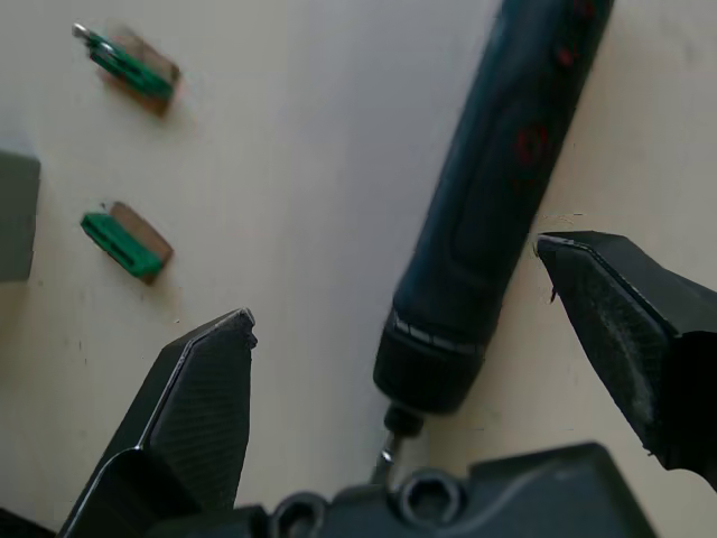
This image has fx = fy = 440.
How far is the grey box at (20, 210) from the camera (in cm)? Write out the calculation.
Physical span ≈ 6.6 cm
Opposite edges: (20, 155), (20, 280)
Span in pixels = 280 - 155 = 125 px
Depth = focal length * physical span / span in pixels = 440 * 6.6 / 125 = 23.2 cm
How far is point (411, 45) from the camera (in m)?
0.181
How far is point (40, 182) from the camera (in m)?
0.232
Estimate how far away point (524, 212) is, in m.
0.136
